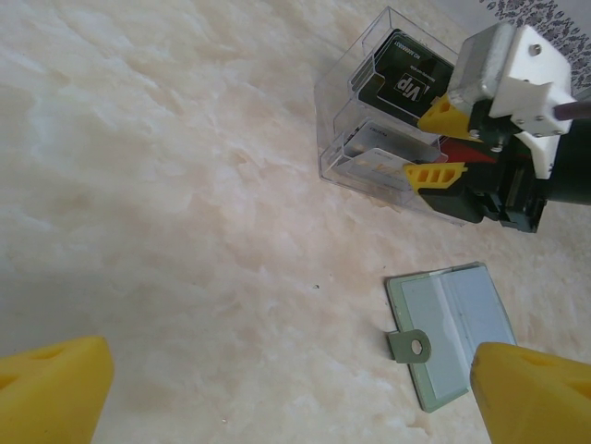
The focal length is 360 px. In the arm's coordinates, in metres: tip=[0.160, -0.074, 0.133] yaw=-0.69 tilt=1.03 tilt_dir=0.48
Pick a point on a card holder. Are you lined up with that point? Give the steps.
Card holder: at (452, 328)
Where the gripper would land if it went straight down: (162, 378)
Gap right in the image ≈ 0.243 m
Gap up in the image ≈ 0.049 m
Image right, in the arm's axes = (cos(yaw), sin(yaw)) = (cos(-0.69), sin(-0.69)) = (0.771, -0.637)
Image up, in the arm's axes = (-sin(yaw), cos(yaw)) = (0.637, 0.771)
Move = gap right · image right + gap up · image up = 0.243 · (0.771, -0.637) + 0.049 · (0.637, 0.771) = (0.219, -0.117) m
Goal = tip + move = (0.160, -0.074) + (0.219, -0.117) = (0.379, -0.191) m
Length of the move = √(0.219² + (-0.117)²) = 0.248 m
Lined up (within 0.02 m)? 0.248 ≥ 0.02, so no
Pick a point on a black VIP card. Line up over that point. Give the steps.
Black VIP card: at (407, 80)
Where the gripper would land if it went straight down: (162, 378)
Gap right in the image ≈ 0.139 m
Gap up in the image ≈ 0.224 m
Image right, in the arm's axes = (cos(yaw), sin(yaw)) = (cos(-0.69), sin(-0.69)) = (0.771, -0.637)
Image up, in the arm's axes = (-sin(yaw), cos(yaw)) = (0.637, 0.771)
Move = gap right · image right + gap up · image up = 0.139 · (0.771, -0.637) + 0.224 · (0.637, 0.771) = (0.250, 0.084) m
Goal = tip + move = (0.160, -0.074) + (0.250, 0.084) = (0.410, 0.010) m
Length of the move = √(0.250² + 0.084²) = 0.264 m
Lined up before the move (within 0.02 m)? 0.264 ≥ 0.02, so no
